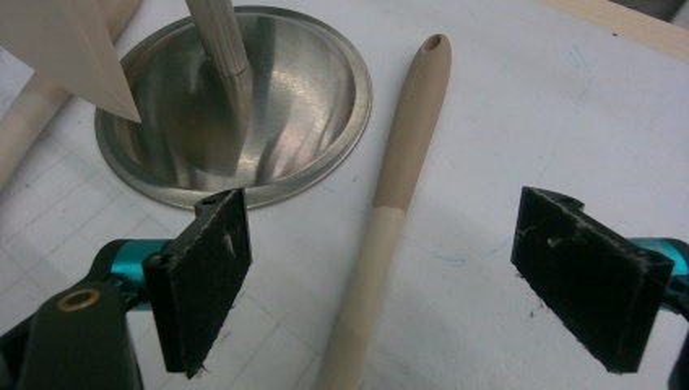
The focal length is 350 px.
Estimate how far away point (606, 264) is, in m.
0.066
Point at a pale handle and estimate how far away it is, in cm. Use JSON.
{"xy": [420, 104], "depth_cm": 17.3}
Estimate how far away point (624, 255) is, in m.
0.063
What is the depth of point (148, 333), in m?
0.134
